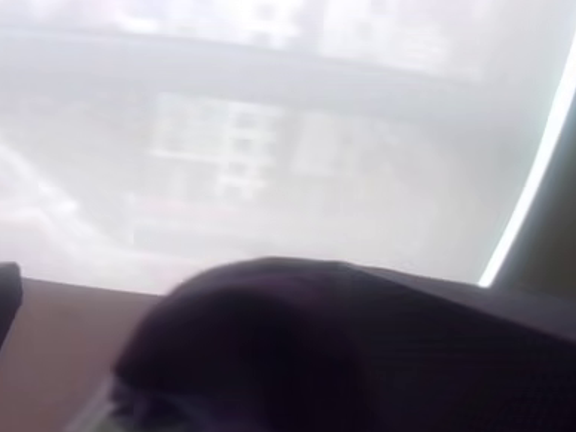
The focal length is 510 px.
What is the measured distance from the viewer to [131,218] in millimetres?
695

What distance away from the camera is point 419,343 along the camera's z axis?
82 millimetres

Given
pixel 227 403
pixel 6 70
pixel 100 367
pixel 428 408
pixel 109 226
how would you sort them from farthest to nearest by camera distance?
1. pixel 109 226
2. pixel 6 70
3. pixel 100 367
4. pixel 227 403
5. pixel 428 408

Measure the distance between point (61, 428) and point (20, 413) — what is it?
36mm

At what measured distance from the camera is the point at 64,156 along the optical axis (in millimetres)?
634

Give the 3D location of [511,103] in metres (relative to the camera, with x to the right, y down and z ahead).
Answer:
(0.331, -0.150, 0.680)

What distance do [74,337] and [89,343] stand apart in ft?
0.050

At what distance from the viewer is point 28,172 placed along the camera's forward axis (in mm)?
638

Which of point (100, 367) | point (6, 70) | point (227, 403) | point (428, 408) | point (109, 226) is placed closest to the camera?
point (428, 408)

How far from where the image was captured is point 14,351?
389 mm

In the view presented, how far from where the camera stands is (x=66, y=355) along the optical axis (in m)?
0.405

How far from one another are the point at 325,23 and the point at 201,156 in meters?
0.237

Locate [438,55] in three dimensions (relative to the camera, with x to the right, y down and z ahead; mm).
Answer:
(205, -201, 628)

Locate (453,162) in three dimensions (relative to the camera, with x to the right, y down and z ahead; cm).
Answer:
(24.3, -7.1, 71.5)

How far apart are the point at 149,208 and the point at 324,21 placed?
0.345 m

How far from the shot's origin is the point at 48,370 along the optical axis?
1.267ft

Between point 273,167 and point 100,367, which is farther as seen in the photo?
point 273,167

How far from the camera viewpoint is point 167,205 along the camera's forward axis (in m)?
0.691

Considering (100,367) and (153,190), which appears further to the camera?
(153,190)

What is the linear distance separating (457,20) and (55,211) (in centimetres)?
61.2

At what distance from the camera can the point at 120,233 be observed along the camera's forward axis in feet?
2.312

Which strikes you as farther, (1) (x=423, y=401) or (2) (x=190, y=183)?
(2) (x=190, y=183)

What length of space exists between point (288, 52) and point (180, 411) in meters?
0.462
